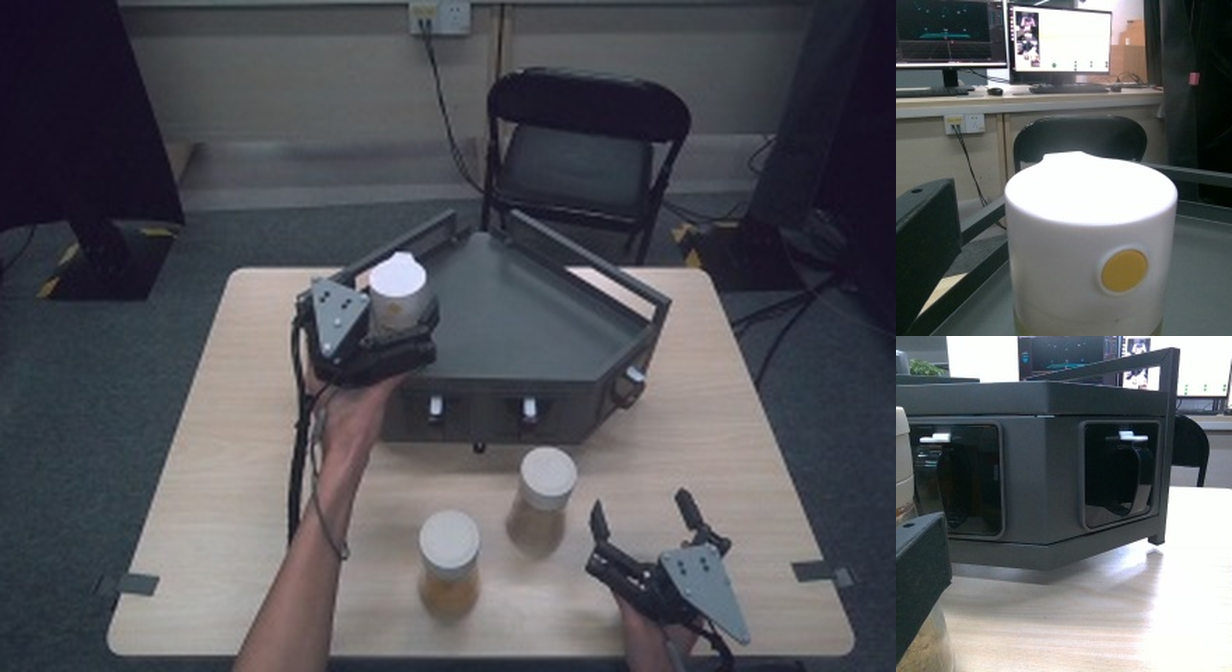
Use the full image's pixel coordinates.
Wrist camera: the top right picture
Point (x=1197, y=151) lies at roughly 1.518 metres from the camera.
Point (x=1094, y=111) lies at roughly 1.697 metres from the camera.
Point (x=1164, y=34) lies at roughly 1.433 metres from the camera.
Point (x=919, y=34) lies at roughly 1.558 metres from the camera.
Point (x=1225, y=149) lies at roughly 1.466 metres from the camera.
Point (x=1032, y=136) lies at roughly 1.012 metres from the camera.
